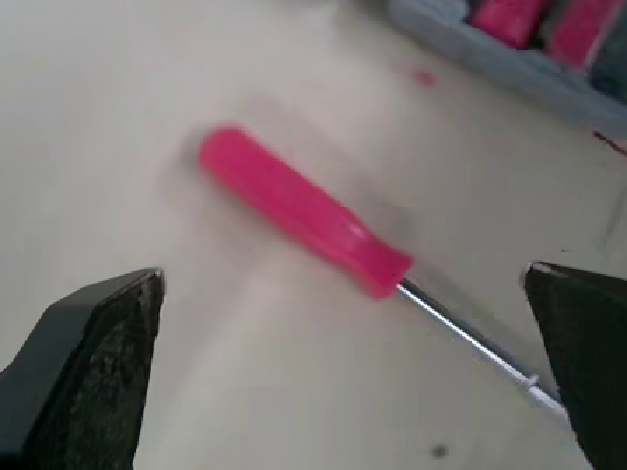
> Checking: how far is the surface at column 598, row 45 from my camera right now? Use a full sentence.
The range from the camera to the surface at column 598, row 45 is 0.202 m.
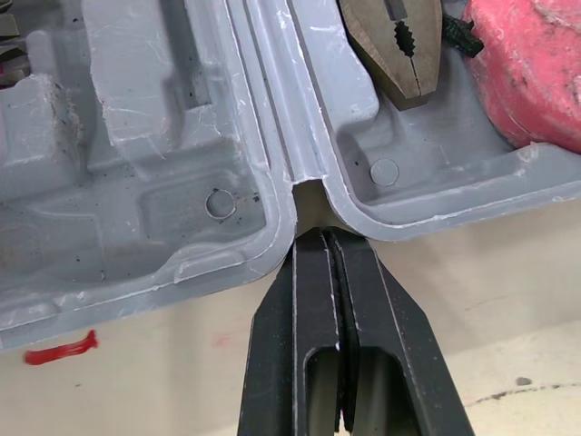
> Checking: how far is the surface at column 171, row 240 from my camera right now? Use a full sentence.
The range from the camera to the surface at column 171, row 240 is 0.096 m.
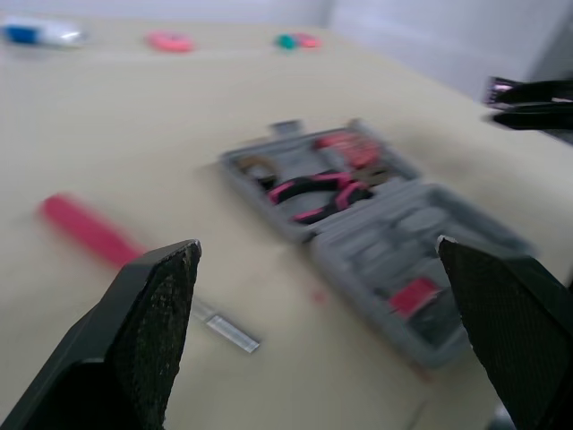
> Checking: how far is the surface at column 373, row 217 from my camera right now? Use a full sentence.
The range from the camera to the surface at column 373, row 217 is 0.296 m.
